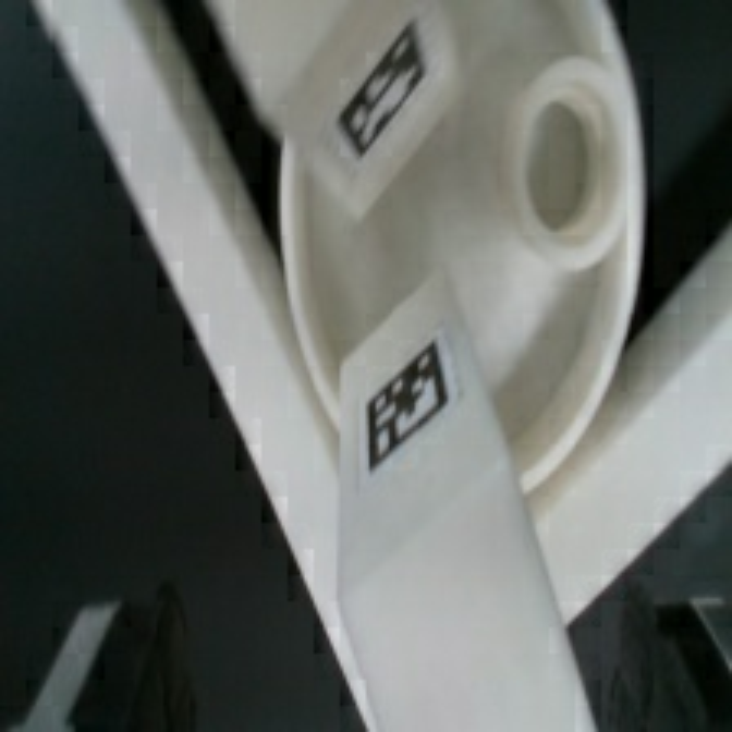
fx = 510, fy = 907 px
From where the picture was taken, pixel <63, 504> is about 20.0 cm away.
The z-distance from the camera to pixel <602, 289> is 14.7 cm.
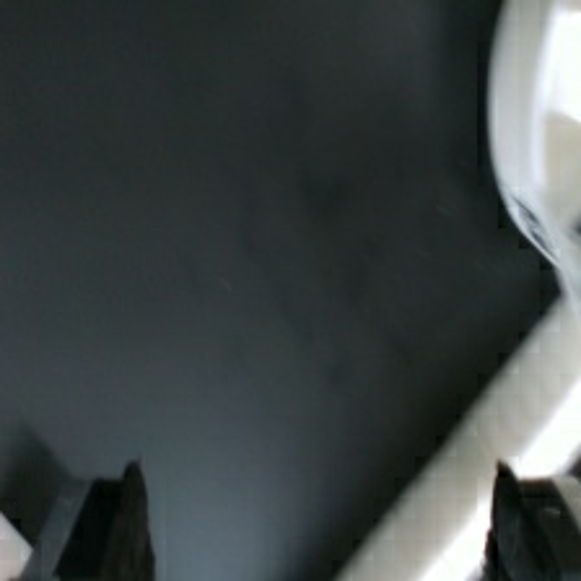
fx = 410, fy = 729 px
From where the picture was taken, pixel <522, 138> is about 18.9 cm away.
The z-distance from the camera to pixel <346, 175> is 18.5 cm.
